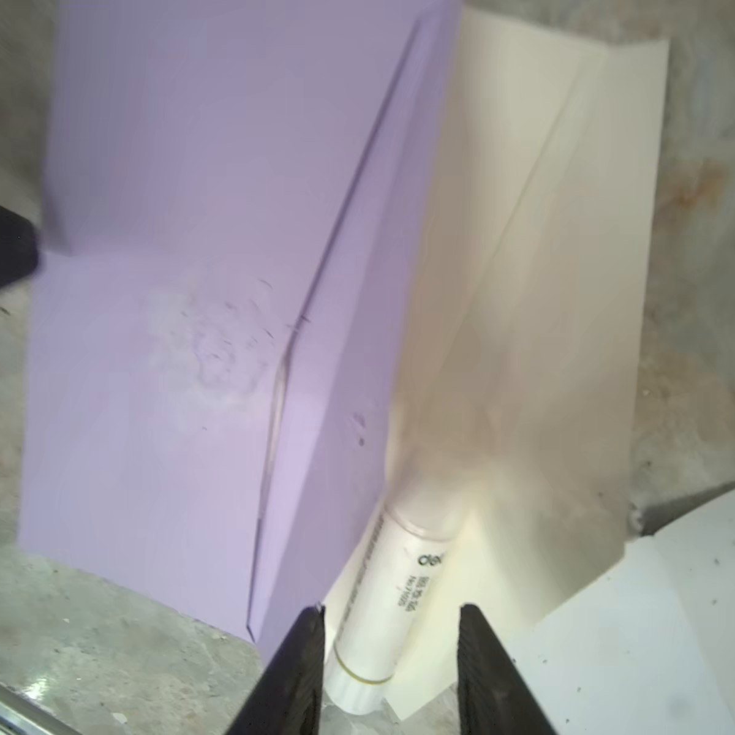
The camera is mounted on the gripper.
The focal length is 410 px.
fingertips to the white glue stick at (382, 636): 2.1 inches.
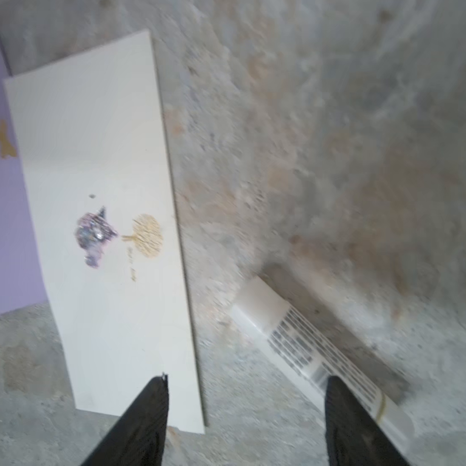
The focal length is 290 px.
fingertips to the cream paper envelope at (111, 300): 5.0 inches.
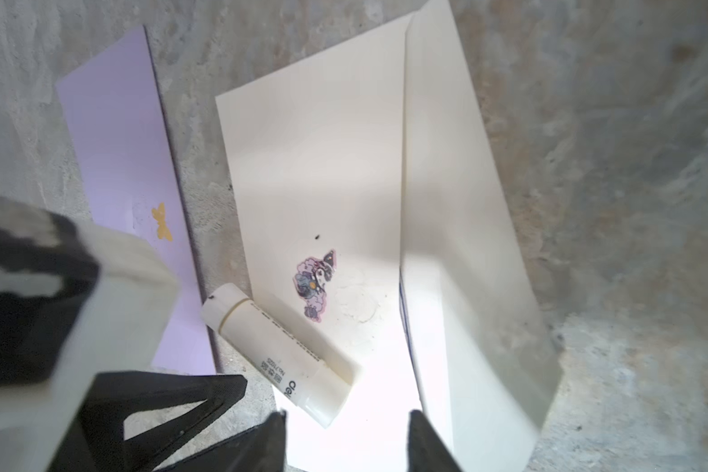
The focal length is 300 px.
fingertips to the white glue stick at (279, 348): 3.0 inches.
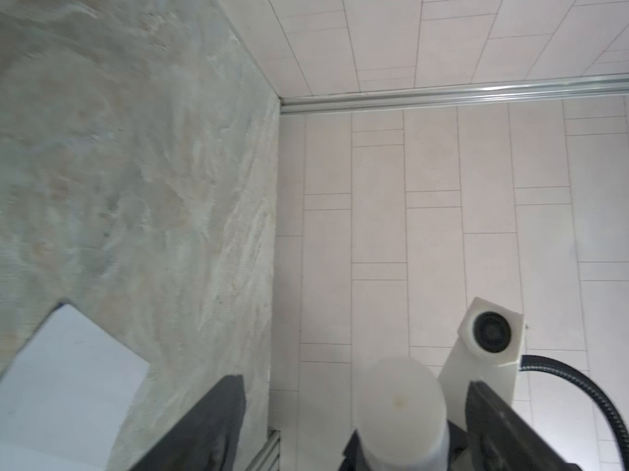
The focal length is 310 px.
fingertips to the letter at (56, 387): 11.4 inches.
